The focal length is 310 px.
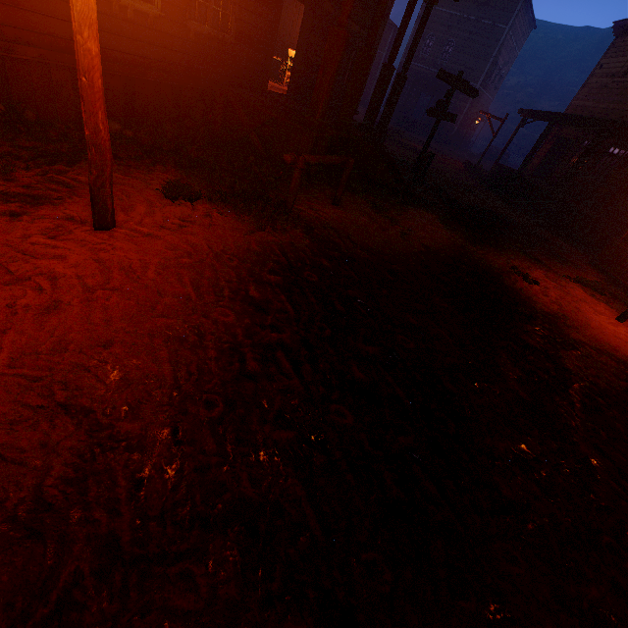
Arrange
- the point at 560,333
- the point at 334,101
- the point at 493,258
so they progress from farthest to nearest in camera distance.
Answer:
the point at 334,101 → the point at 493,258 → the point at 560,333

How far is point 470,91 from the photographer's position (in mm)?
10953

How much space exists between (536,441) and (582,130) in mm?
19910

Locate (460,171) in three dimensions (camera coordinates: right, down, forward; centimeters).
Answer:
(857, -834, 1834)

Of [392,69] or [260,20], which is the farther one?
[392,69]

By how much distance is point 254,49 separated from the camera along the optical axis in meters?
7.70

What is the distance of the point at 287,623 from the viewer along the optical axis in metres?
1.48

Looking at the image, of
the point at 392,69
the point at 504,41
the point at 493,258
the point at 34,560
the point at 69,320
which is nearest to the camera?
the point at 34,560

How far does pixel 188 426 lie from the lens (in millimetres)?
2047

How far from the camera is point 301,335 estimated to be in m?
3.08

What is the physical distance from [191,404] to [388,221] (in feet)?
18.9

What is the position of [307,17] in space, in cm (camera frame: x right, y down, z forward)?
(-18, -832, 880)

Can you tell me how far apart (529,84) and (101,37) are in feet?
217

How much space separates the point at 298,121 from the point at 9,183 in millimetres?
5379

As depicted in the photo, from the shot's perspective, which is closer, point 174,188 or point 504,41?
point 174,188

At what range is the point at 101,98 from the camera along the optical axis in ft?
8.81

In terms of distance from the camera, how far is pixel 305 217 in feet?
17.9

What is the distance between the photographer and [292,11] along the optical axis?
46.3ft

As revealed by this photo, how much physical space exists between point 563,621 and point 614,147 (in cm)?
1884

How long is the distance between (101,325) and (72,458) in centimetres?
107

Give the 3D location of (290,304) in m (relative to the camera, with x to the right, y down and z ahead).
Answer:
(-0.25, -0.10, 3.42)

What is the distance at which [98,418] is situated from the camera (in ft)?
6.30

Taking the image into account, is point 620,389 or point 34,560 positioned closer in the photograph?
point 34,560
